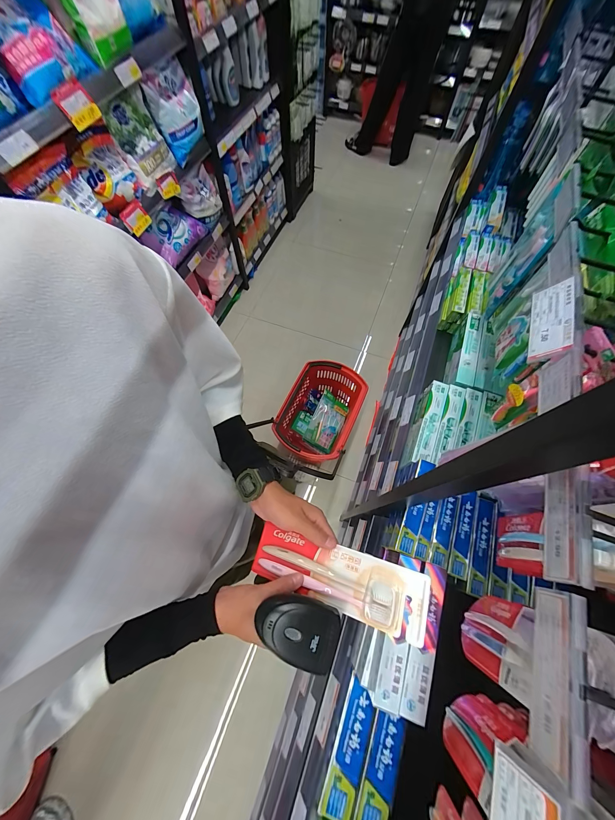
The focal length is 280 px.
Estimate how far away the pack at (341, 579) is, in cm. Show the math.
Opposite edges: (258, 545), (428, 613)
Physical size ≈ 23.2 cm
Size in pixels = sqrt((428 - 258)^2 + (613 - 545)^2) = 183 px
Distance from the camera = focal length * physical size / size in pixels = 280 * 23.2 / 183 = 35.5 cm
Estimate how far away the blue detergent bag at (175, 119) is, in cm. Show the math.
Opposite edges: (143, 71), (187, 159)
Physical size ≈ 37.4 cm
Size in pixels = sqrt((187 - 143)^2 + (159 - 71)^2) = 98 px
Distance from the camera = focal length * physical size / size in pixels = 280 * 37.4 / 98 = 106.9 cm
